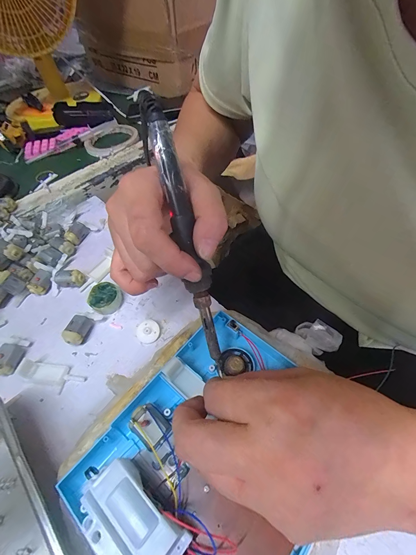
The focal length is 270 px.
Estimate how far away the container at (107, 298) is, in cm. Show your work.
Endpoints: (86, 300), (123, 299)
True size: about 4.0 cm
Size in pixels = sqrt((123 - 86)^2 + (300 - 299)^2) = 37 px
Distance = focal length * true size / size in pixels = 270 * 4.0 / 37 = 29.2 cm
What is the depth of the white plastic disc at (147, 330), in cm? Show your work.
Endpoints: (149, 319), (148, 344)
True size: about 2.6 cm
Size in pixels = sqrt((149 - 148)^2 + (344 - 319)^2) = 25 px
Distance = focal length * true size / size in pixels = 270 * 2.6 / 25 = 28.1 cm
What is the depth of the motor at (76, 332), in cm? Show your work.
Endpoints: (85, 315), (69, 344)
True size: about 3.3 cm
Size in pixels = sqrt((85 - 69)^2 + (344 - 315)^2) = 33 px
Distance = focal length * true size / size in pixels = 270 * 3.3 / 33 = 27.0 cm
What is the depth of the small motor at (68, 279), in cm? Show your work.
Endpoints: (53, 279), (86, 279)
True size: about 3.7 cm
Size in pixels = 86 - 53 = 33 px
Distance = focal length * true size / size in pixels = 270 * 3.7 / 33 = 30.3 cm
